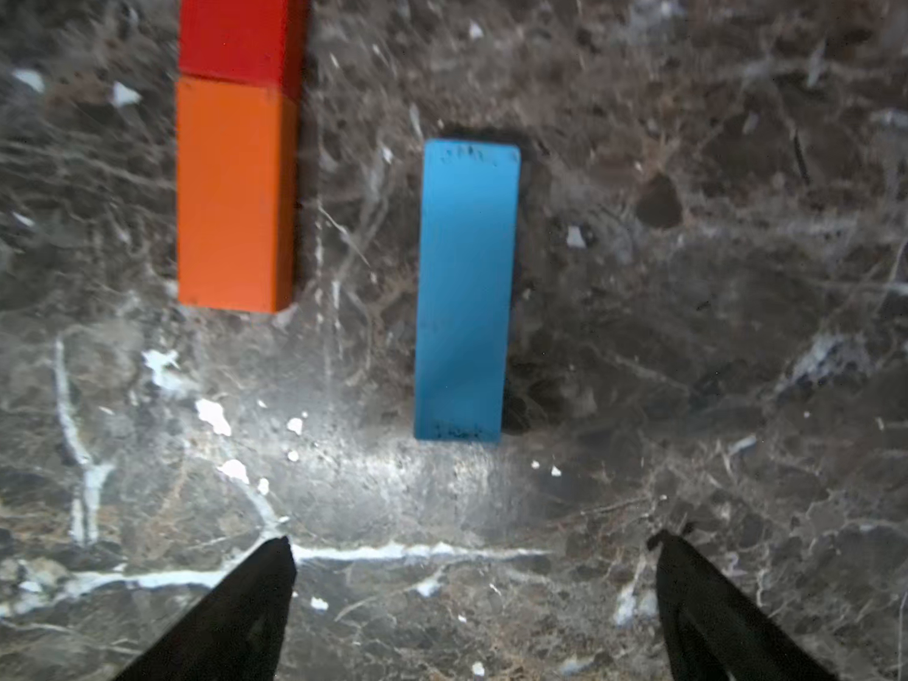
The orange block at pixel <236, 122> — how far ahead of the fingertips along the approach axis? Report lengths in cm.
In the gripper's forward direction, the gap from the tips to the orange block at pixel <236, 122> measures 6.6 cm.
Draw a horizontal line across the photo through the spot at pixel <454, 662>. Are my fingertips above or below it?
In the photo, the fingertips are above the spot at pixel <454, 662>.
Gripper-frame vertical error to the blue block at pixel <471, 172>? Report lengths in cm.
The TCP, moving up or down in the gripper's own frame to center on the blue block at pixel <471, 172>, needs to go 7.2 cm up.
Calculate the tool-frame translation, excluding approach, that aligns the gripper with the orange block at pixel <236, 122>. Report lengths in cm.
The in-plane displacement from the gripper axis to the orange block at pixel <236, 122> amounts to 6.8 cm to the left and 8.4 cm up.
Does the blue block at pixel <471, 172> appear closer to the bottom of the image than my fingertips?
No.
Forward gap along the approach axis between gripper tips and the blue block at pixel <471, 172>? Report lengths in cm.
To be level with the blue block at pixel <471, 172>, the gripper must still advance 6.4 cm.
